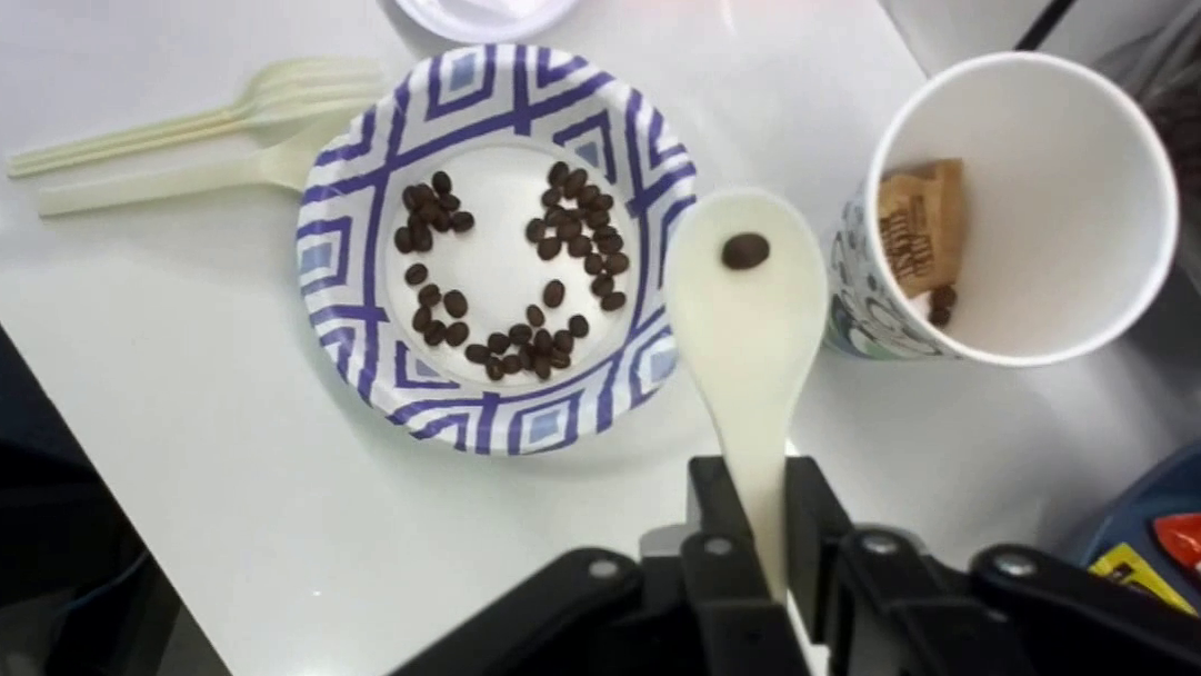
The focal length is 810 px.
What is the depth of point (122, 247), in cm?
32.3
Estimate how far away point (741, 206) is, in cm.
17.2
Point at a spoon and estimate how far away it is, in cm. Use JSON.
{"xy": [747, 312], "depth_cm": 16.8}
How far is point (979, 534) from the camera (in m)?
0.340
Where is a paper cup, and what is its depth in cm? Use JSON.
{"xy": [1068, 179], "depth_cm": 25.6}
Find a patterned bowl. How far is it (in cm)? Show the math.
Position in the image: (500, 109)
Edges: (468, 451), (515, 45)
Span in pixels = √((515 - 468)² + (451 - 45)²) = 409 px
Real span ≈ 14.8 cm
Distance = focal length · real span / span in pixels = 810 · 14.8 / 409 = 29.3 cm
